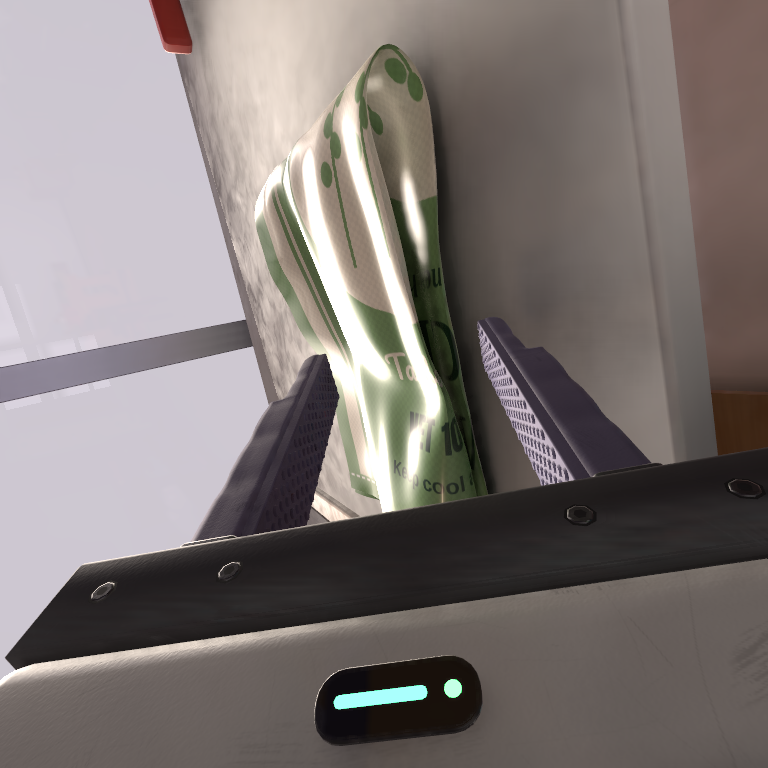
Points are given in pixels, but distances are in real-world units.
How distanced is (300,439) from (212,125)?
24.90 inches

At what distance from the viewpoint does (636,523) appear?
2.54 inches

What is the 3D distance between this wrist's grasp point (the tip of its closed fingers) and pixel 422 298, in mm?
81

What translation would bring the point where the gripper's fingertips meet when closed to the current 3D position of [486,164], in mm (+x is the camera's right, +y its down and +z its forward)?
(40, -95, 5)

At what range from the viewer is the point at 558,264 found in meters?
0.193

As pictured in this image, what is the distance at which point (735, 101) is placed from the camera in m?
0.725

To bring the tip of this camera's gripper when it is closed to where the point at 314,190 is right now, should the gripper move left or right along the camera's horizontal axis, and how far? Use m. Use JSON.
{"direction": "left", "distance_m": 0.053}

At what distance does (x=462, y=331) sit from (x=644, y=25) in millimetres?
150

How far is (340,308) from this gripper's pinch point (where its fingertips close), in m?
0.121

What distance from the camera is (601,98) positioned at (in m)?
0.159

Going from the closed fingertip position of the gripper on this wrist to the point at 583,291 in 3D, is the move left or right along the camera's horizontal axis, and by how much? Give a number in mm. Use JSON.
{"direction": "right", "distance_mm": 74}

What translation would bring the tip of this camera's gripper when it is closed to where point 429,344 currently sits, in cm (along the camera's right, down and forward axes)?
(1.9, -1.4, 7.7)

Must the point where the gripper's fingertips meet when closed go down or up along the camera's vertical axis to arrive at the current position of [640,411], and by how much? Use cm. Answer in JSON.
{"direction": "down", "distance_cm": 2.2}

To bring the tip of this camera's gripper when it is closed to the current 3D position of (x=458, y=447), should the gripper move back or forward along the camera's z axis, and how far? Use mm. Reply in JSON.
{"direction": "forward", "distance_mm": 49}

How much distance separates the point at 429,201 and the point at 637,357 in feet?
0.435

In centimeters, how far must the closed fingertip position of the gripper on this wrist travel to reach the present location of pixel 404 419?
9.3

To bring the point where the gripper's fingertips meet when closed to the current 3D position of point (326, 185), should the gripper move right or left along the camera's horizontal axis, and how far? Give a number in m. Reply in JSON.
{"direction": "left", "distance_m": 0.044}

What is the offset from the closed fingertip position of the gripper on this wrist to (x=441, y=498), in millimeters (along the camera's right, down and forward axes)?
(25, 81, 58)

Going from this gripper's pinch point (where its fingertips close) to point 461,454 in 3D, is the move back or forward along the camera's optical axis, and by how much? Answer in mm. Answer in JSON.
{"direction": "forward", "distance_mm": 51}

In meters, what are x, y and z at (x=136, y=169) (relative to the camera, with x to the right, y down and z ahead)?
(-0.577, -0.500, 1.022)
